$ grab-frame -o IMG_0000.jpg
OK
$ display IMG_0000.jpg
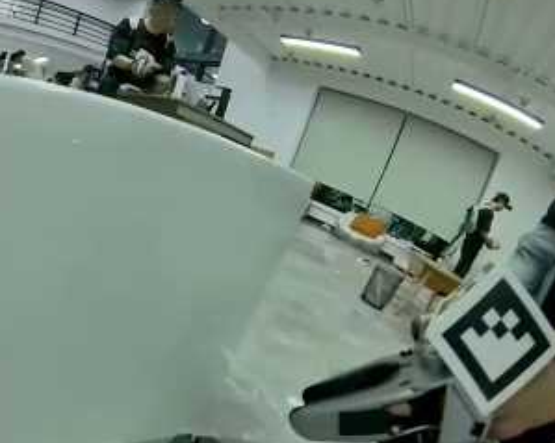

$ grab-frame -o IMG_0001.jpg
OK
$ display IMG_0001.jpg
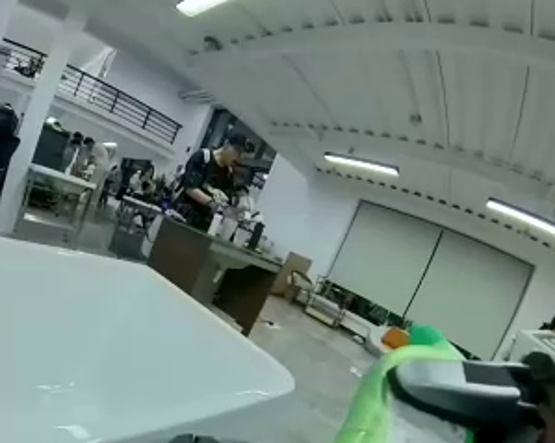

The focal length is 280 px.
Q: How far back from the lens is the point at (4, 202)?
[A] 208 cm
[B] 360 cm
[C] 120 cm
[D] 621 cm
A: A
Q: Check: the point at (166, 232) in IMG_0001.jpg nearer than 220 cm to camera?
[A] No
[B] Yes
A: B
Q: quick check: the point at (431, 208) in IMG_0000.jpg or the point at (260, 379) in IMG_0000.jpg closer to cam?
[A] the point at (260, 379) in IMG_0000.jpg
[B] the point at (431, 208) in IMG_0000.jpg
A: A
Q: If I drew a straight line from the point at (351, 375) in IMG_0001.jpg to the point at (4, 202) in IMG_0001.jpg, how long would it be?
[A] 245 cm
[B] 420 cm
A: B
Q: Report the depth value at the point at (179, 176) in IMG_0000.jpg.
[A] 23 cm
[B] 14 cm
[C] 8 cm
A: A
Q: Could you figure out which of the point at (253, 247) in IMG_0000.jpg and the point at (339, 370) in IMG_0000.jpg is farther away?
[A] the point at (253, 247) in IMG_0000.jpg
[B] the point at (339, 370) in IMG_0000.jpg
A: B
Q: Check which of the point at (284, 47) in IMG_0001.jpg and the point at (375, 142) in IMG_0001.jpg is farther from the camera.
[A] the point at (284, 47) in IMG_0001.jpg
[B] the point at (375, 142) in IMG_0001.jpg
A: B
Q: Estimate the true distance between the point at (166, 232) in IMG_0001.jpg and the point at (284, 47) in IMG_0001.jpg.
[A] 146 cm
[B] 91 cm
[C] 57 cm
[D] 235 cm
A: D
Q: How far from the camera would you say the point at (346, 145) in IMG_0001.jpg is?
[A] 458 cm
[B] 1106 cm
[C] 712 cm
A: A
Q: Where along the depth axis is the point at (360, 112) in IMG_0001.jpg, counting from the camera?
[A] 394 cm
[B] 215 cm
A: A
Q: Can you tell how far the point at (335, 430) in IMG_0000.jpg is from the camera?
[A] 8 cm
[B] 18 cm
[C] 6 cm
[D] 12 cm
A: B
